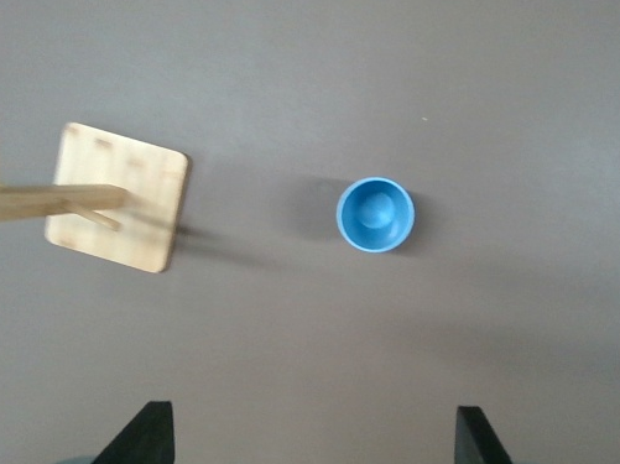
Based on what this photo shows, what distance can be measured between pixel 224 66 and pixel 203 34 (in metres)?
0.046

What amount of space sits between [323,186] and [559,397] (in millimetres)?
413

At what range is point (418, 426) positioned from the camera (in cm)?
61.9

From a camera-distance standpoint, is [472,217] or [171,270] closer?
[472,217]

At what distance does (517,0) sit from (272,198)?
0.378 m

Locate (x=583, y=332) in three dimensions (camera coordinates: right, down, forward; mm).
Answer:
(351, 128, 583)

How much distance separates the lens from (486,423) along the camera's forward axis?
0.427 ft

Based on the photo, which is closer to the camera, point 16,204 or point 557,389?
point 16,204

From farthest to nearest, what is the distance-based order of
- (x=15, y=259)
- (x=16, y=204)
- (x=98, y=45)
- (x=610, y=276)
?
1. (x=15, y=259)
2. (x=98, y=45)
3. (x=610, y=276)
4. (x=16, y=204)

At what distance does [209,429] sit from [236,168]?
1.165 feet

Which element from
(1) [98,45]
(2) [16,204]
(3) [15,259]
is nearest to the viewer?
(2) [16,204]

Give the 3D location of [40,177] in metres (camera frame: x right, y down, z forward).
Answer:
(-0.349, -0.070, 0.649)

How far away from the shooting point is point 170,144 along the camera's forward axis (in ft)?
2.047

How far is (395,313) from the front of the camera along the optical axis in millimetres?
610

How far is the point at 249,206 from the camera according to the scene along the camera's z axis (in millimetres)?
620

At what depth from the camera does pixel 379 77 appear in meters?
0.586

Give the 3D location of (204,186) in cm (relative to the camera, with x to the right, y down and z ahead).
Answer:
(-13.2, -5.8, 62.4)

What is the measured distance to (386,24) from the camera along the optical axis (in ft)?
1.901

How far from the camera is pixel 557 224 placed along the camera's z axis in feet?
1.890

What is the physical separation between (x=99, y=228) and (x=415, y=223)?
1.325 ft

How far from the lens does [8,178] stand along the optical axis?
25.74 inches

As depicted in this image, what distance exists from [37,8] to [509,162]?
24.18 inches
